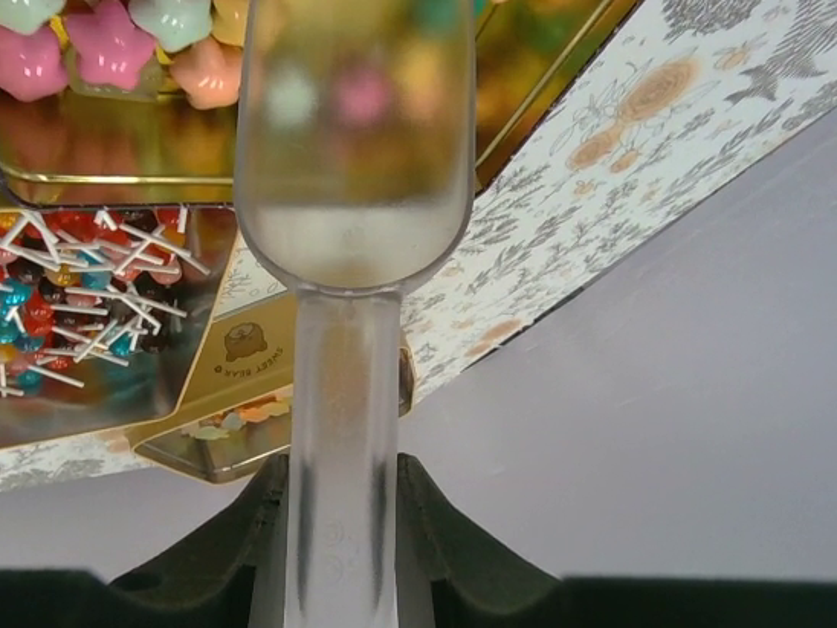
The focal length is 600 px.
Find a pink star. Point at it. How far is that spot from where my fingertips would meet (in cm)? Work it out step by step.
Where the fingertips would meet: at (343, 451), depth ~ 14.9 cm
Pink star: at (115, 49), depth ~ 16.5 cm
Forward = object depth - fingertip depth = 16.5 - 14.9 = 1.6 cm
Right of the fingertips ~ -6.4 cm
Down from the fingertips ~ -10.9 cm
Distance = sqrt(forward**2 + right**2 + down**2) = sqrt(1.6**2 + (-6.4)**2 + (-10.9)**2) = 12.7 cm
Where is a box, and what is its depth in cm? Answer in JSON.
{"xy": [67, 148], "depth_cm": 17.7}
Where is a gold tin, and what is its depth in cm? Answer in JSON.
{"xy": [231, 424], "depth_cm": 50.1}
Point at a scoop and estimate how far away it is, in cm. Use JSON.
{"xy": [353, 187], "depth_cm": 10.2}
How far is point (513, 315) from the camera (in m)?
0.556
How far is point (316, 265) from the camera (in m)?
0.106
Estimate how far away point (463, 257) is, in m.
0.408
